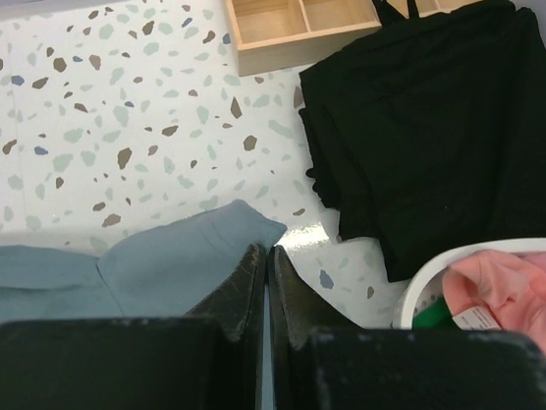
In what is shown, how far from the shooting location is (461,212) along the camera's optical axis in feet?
1.251

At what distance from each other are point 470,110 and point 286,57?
0.205 m

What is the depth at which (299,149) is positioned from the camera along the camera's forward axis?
440 millimetres

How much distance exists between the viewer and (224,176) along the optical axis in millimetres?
429

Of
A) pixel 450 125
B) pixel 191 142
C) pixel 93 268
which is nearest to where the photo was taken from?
pixel 93 268

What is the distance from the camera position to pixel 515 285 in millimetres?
324

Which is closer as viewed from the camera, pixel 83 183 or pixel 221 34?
pixel 83 183

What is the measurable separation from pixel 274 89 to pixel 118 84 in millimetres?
181

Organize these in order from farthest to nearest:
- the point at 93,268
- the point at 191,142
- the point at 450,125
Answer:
the point at 191,142 > the point at 450,125 > the point at 93,268

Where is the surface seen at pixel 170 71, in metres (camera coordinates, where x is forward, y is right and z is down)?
(0.450, -0.120, -0.156)

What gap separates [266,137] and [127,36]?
0.207m

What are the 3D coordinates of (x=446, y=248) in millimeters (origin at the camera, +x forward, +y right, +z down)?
(375, 169, 42)

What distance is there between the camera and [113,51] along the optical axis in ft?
1.479

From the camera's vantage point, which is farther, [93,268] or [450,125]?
[450,125]

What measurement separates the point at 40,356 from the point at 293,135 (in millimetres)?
424

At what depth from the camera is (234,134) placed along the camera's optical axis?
1.441 feet

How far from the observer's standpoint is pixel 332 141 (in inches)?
15.13

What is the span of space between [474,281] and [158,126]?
0.355m

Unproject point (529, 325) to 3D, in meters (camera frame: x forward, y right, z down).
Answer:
(0.318, 0.213, 0.100)

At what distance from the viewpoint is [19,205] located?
408 mm

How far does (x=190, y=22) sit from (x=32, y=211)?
0.282 m

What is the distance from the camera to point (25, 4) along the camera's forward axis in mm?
461

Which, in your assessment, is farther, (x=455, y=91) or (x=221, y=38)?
(x=221, y=38)
